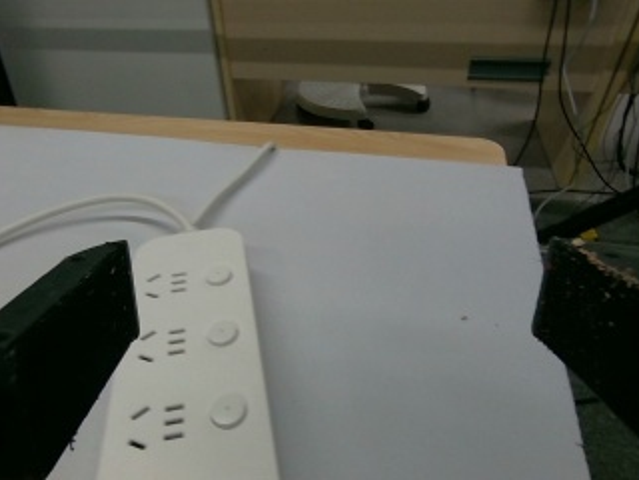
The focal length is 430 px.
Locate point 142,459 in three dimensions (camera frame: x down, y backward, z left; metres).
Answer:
(0.082, -0.156, 0.066)

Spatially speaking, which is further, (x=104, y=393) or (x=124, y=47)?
(x=124, y=47)

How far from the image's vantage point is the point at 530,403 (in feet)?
0.68

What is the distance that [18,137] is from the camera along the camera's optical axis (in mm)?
465

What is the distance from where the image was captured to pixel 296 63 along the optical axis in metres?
1.07

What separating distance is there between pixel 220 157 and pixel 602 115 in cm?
97.2

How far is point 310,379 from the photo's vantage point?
21.8cm

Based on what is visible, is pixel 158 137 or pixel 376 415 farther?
pixel 158 137

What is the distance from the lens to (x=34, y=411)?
0.06 meters

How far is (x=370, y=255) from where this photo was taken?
0.962 ft

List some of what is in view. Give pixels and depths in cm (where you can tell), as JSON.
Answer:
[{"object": "power strip", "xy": [192, 359], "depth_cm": 19.1}, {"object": "cable", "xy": [48, 215]}]

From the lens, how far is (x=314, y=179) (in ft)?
1.22

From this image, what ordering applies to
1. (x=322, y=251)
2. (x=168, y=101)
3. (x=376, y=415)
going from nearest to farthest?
1. (x=376, y=415)
2. (x=322, y=251)
3. (x=168, y=101)

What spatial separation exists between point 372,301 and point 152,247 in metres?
0.14

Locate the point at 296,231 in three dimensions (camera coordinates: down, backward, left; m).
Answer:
(-0.007, -0.314, 0.017)

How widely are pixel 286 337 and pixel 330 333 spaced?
0.02 metres

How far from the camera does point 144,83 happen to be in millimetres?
1117

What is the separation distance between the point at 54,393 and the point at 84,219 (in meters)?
0.30
